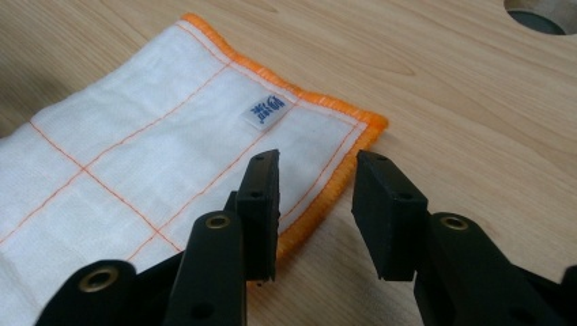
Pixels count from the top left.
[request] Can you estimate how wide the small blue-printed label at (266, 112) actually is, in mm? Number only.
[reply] 13
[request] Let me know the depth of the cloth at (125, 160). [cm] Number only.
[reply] 13.9
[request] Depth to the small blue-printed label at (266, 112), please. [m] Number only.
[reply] 0.148
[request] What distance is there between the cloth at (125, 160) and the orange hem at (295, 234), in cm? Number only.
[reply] 8.7
